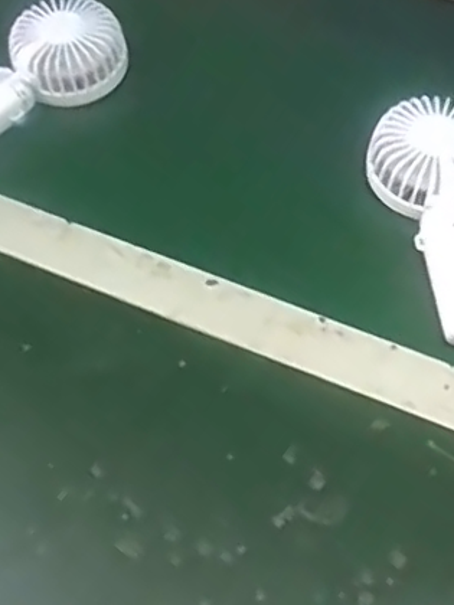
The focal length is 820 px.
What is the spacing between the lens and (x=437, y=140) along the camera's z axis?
0.54 meters

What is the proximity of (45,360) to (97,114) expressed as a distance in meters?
0.35

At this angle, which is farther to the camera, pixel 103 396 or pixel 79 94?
pixel 79 94

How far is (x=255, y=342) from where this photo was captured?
0.50 meters

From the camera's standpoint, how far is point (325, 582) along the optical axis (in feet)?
1.35

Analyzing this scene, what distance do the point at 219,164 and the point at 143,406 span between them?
16.30 inches

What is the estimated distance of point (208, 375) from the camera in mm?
473

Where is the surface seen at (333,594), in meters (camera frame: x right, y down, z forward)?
(0.052, 0.143, 0.410)

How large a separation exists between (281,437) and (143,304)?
122 mm

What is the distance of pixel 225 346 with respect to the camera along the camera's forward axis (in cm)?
48.4

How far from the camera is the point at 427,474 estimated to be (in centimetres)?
44.2

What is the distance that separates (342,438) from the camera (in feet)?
1.49

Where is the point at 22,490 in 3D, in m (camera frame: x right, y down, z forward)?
(-0.109, 0.099, 0.443)

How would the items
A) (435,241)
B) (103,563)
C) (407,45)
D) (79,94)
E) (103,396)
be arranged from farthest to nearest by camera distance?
(407,45) > (79,94) > (435,241) > (103,396) > (103,563)

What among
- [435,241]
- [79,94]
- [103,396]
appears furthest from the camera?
[79,94]

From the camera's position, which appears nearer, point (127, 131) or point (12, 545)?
point (12, 545)

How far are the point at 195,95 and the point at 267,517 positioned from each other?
478 mm

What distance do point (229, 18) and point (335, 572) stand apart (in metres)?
0.53

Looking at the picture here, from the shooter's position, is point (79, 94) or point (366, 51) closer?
point (79, 94)

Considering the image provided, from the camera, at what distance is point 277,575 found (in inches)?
16.32

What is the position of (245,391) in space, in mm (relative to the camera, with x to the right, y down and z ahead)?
(11, 50, 467)

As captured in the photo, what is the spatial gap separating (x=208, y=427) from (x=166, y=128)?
0.42 meters

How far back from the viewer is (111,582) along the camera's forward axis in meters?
0.42
